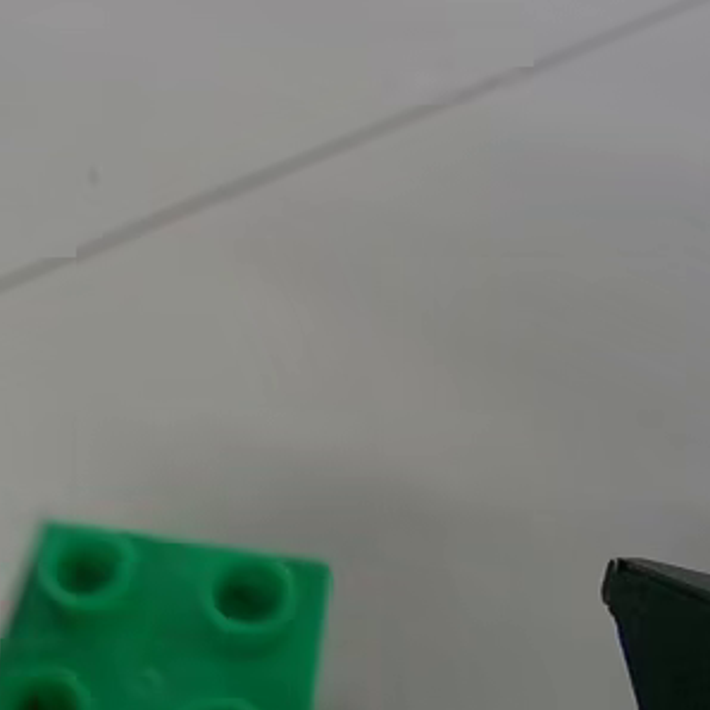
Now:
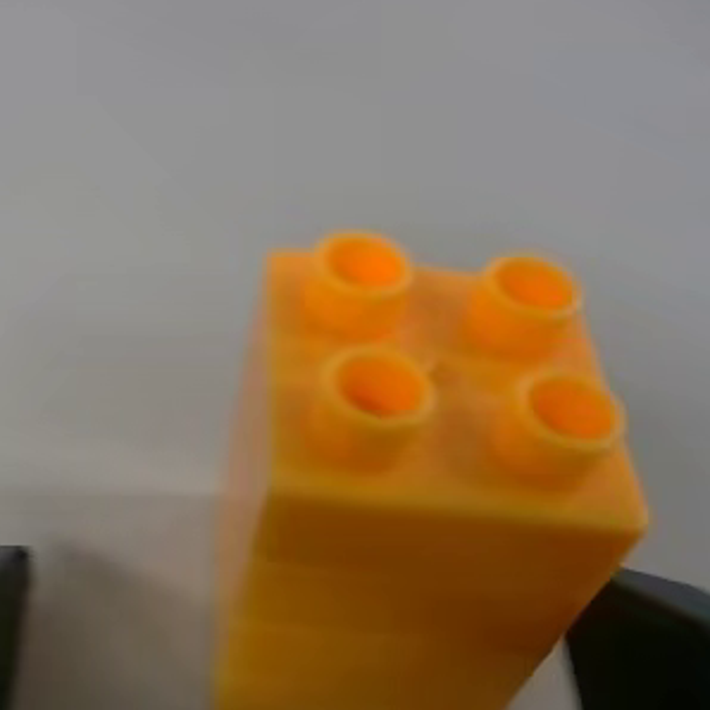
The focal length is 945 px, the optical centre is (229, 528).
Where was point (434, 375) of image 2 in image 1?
moved
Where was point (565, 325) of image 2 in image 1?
moved
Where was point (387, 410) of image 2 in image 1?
moved
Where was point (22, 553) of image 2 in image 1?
on the gripper
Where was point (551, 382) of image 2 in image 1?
moved
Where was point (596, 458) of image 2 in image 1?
moved
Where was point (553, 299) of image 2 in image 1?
moved
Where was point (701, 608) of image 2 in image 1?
on the gripper
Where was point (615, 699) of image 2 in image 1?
on the gripper
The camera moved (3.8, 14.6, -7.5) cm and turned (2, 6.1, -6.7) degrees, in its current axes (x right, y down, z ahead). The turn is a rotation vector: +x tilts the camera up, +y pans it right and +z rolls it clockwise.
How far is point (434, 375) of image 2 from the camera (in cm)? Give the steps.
Match in image 1: it moved, so can't triangulate
Estimated depth: about 8.5 cm
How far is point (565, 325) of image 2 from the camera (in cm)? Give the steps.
Match in image 1: it moved, so can't triangulate
Estimated depth: about 8.7 cm
